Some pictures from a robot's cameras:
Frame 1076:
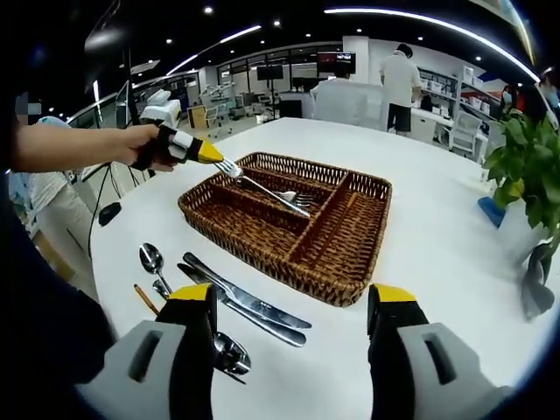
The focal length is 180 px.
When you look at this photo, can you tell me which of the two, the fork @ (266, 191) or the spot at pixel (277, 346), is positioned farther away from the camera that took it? the fork @ (266, 191)
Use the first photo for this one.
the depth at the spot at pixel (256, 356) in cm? about 15.1cm
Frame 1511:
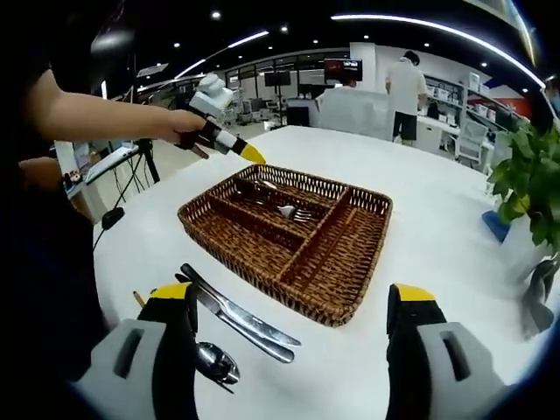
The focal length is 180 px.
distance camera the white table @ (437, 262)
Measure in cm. about 23.7cm
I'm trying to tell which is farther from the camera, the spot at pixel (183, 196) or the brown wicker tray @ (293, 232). the spot at pixel (183, 196)
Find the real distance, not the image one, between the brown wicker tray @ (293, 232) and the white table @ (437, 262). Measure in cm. about 26.6cm
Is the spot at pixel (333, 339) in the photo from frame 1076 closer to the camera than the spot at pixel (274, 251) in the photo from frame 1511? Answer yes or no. yes
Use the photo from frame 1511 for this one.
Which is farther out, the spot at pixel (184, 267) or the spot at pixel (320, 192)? the spot at pixel (320, 192)
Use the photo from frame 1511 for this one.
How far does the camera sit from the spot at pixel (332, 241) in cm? about 30.1cm
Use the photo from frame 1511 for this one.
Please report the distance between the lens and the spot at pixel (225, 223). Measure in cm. about 35.4cm
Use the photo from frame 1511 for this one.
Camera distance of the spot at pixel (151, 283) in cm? about 23.2cm
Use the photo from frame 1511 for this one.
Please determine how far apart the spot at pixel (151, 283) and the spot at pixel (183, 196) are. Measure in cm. about 29.0cm
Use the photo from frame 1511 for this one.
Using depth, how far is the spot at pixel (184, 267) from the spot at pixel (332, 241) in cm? about 25.9cm
